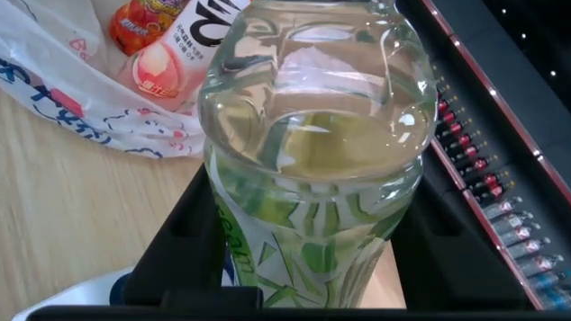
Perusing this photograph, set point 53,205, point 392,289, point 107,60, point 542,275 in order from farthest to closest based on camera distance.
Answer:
point 542,275 > point 392,289 > point 107,60 > point 53,205

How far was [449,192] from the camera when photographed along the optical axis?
71.13 inches

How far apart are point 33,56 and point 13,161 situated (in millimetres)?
72

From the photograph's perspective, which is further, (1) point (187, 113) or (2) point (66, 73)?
(1) point (187, 113)

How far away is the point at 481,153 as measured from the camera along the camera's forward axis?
1.771m

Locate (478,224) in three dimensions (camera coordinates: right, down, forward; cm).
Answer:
(111.8, 37.0, 173.8)

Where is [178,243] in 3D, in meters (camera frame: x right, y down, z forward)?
(-0.027, 0.021, 0.077)

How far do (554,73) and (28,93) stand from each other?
2.363 m

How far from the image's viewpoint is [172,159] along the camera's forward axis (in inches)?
12.64

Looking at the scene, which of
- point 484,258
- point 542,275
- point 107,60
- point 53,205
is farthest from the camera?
point 542,275

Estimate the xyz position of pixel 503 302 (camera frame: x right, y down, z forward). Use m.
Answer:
(0.046, 0.030, 0.064)

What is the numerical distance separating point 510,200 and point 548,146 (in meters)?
0.388

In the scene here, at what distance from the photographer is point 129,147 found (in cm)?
26.1

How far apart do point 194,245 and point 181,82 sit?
24.1 centimetres

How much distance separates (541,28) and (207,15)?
226.3cm

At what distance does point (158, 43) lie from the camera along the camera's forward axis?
0.899 feet

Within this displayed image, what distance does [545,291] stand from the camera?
5.530 ft

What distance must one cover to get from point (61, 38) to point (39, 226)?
0.592 feet

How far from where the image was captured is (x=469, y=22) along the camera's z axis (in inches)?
74.48

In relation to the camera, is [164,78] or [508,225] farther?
[508,225]

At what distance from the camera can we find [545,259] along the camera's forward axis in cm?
168.8

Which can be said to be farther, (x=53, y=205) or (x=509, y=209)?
(x=509, y=209)

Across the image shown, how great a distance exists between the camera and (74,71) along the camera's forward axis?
8.64 inches
